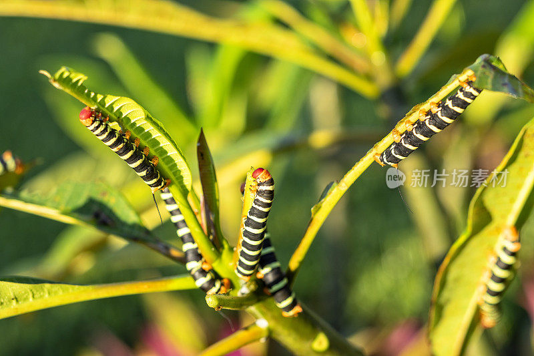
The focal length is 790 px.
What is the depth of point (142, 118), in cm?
40.8
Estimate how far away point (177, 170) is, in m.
0.429
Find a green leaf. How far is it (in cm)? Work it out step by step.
Pixel: (132, 124)
Edges: (61, 68), (191, 179)
Apparent span = sqrt((191 - 61)**2 + (179 - 68)**2) = 171 px
Real span ~ 8.8 cm
Depth = focal length * real span / apparent span = 790 * 8.8 / 171 = 40.7 cm
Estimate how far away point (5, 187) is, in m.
0.533
